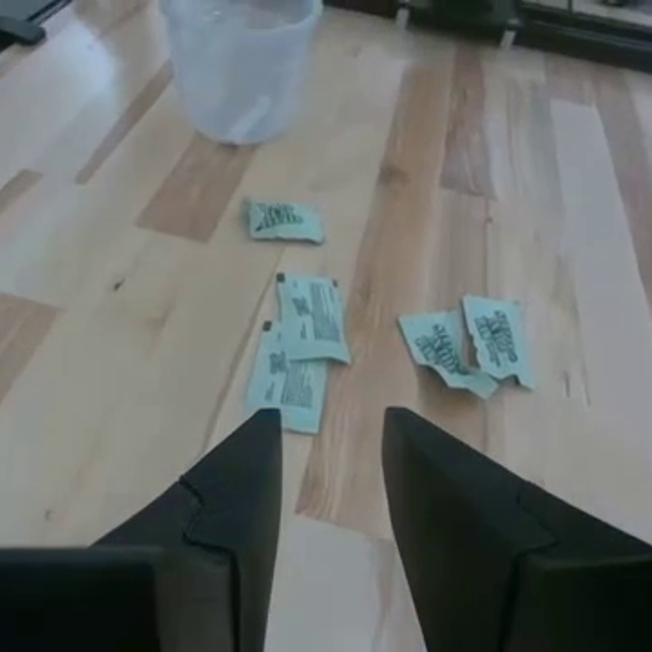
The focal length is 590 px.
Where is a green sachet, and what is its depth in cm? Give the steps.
Pixel: (288, 383)
Edge pixels: (254, 369), (324, 386)
Apparent size = √((324 − 254)² + (386 − 369)²) = 72 px
Physical size ≈ 3.5 cm
Distance from the camera = focal length × physical size / apparent size = 590 × 3.5 / 72 = 28.7 cm
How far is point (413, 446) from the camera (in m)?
0.088
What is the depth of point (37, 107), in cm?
42.5
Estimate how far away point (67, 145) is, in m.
0.397
